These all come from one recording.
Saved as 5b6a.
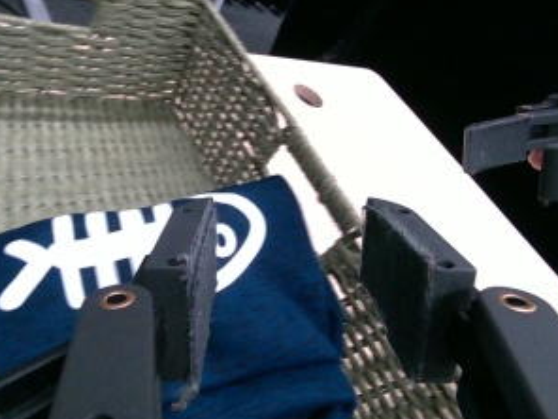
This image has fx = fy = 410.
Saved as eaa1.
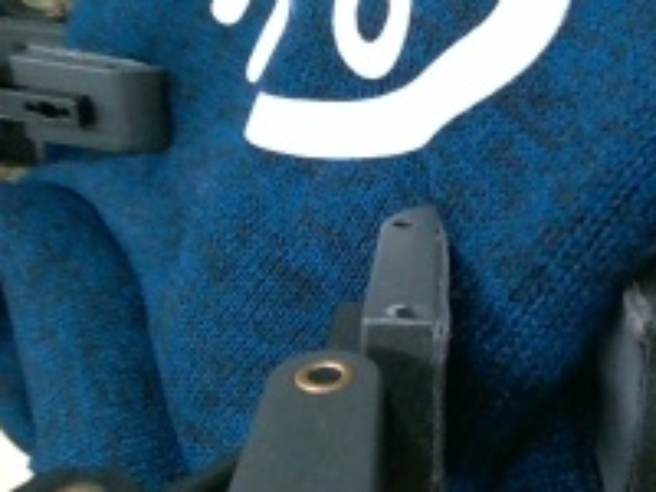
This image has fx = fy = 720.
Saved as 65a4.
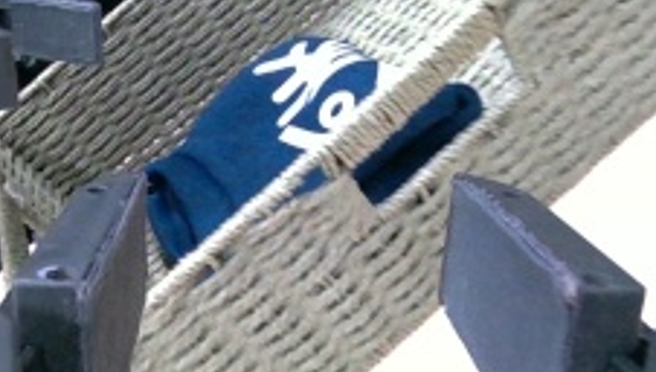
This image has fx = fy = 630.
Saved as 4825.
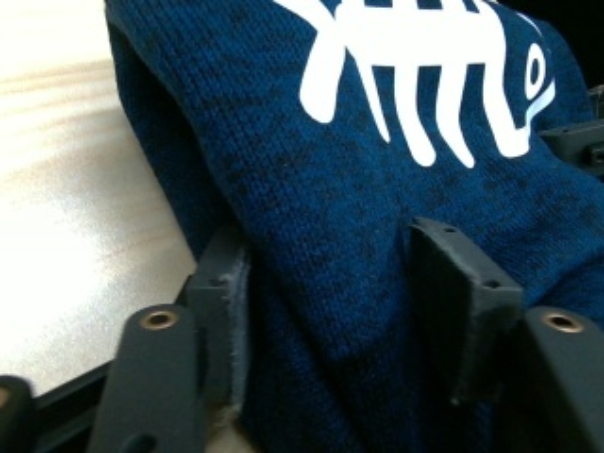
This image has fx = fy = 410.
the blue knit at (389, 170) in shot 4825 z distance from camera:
95 mm
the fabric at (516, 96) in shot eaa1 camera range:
87 mm
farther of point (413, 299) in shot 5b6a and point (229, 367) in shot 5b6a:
point (229, 367) in shot 5b6a
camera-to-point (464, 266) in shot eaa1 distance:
87 mm
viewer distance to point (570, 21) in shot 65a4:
271 mm
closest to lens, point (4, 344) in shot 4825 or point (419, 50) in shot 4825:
point (4, 344) in shot 4825
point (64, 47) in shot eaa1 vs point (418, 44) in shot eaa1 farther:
point (64, 47) in shot eaa1
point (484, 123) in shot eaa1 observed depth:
91 mm
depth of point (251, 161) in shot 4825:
69 mm
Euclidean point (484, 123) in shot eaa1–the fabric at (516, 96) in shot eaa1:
6 mm
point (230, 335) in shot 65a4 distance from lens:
249 mm
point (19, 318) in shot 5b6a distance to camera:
186 mm
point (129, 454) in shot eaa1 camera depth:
156 mm
